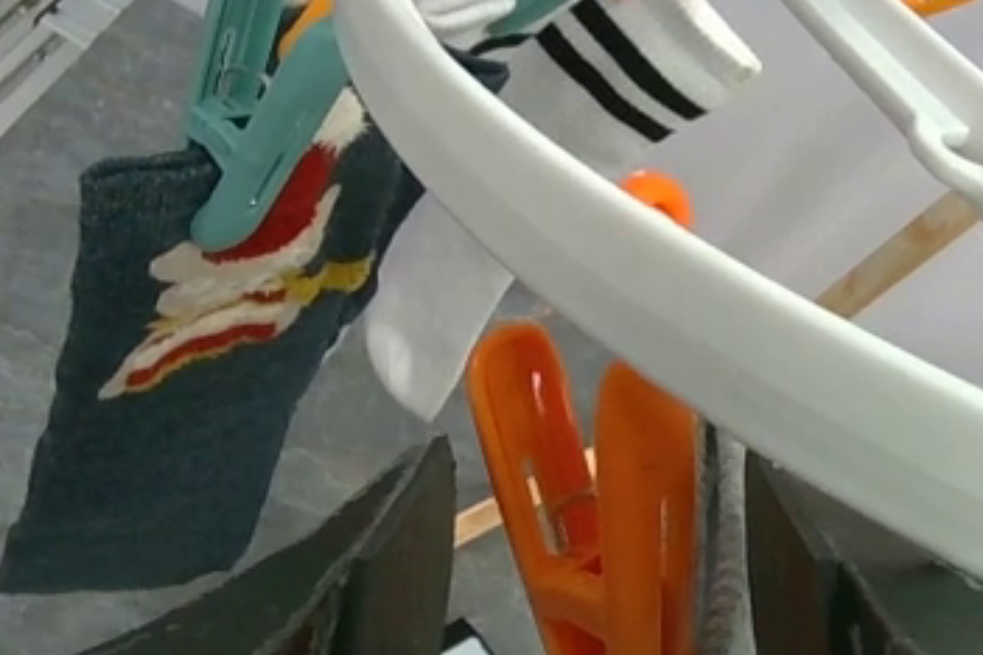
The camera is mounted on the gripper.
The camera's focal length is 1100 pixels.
Operator: How far do the arm's fingertips sit from the orange peg at (606, 524)?
Robot: 1.7 centimetres
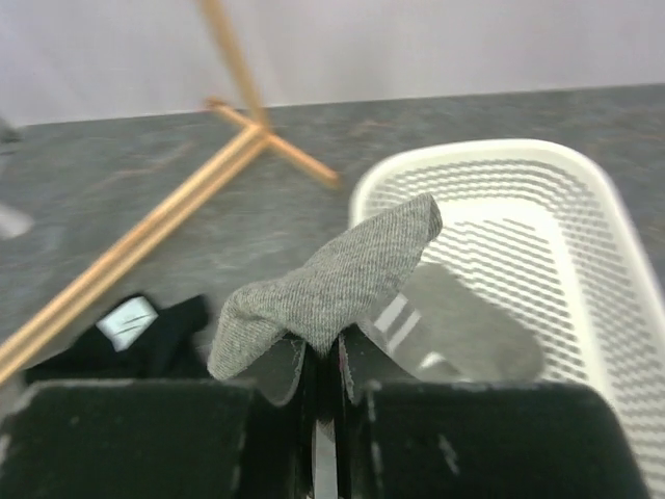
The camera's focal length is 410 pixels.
Operator: How far do the arm's fingertips sit from the white perforated plastic basket at (582, 218)?
Robot: 36.0 centimetres
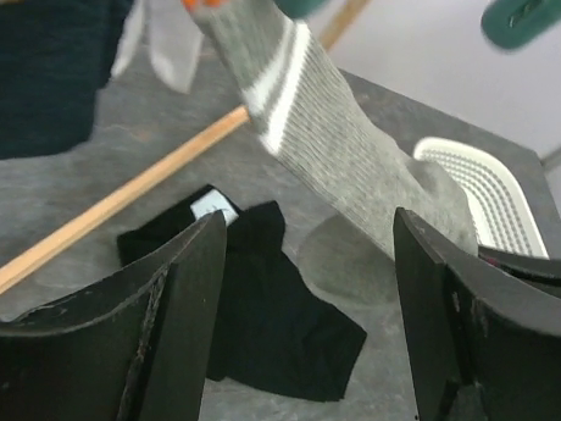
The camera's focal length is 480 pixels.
Operator: How far do the arm's fingertips sit from the grey sock at (332, 138)?
Robot: 6.0 centimetres
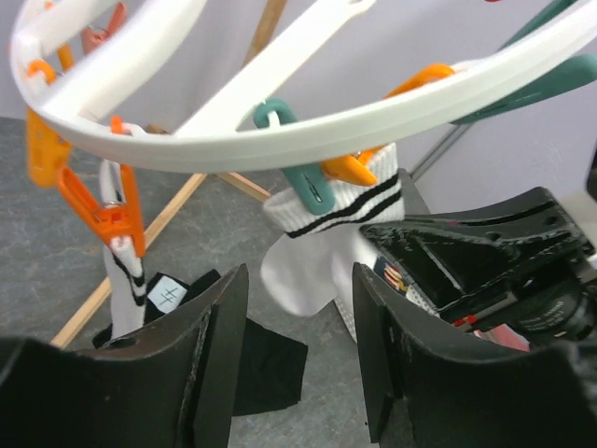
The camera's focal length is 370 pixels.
Operator: How far do the arm's fingertips sit from the striped sock at (318, 270)?
Robot: 12.1 centimetres
